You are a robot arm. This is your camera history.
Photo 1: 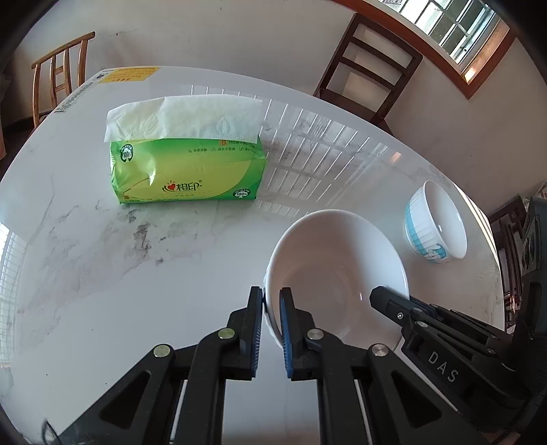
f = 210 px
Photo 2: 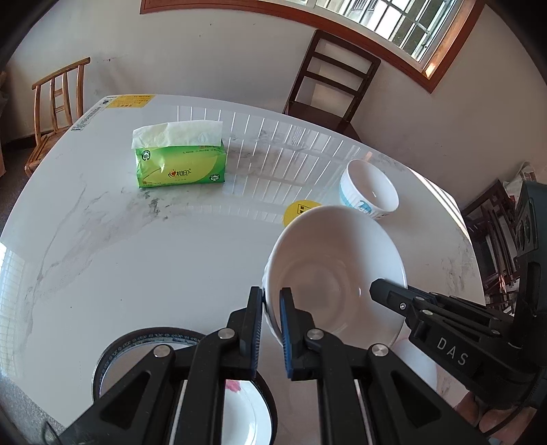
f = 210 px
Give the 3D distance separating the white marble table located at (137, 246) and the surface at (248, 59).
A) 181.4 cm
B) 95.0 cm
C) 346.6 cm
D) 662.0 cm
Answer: B
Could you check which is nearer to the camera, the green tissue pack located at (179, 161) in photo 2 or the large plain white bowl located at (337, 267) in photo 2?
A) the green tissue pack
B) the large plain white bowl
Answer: B
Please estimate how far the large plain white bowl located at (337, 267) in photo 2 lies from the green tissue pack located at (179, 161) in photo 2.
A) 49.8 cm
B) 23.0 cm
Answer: B
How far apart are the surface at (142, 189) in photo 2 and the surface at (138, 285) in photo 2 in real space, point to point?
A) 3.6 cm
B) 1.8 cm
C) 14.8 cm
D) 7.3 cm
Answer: C
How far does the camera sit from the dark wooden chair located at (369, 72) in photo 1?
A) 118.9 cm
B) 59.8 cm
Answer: B
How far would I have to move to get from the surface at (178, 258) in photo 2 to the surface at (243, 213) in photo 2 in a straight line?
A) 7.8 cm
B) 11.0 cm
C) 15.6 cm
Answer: B
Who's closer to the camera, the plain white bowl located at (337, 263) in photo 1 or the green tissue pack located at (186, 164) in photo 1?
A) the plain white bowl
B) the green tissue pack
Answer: B
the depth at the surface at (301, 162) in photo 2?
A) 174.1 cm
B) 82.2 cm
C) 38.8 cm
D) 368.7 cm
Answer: C
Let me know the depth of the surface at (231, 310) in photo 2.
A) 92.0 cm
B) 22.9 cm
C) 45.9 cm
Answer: B
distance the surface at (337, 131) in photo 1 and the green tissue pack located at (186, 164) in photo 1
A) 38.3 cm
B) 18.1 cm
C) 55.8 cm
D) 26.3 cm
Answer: D
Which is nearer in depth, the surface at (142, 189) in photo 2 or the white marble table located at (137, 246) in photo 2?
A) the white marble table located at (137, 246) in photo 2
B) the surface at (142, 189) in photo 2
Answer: A
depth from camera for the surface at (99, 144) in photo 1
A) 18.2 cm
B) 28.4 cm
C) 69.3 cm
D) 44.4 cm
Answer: A
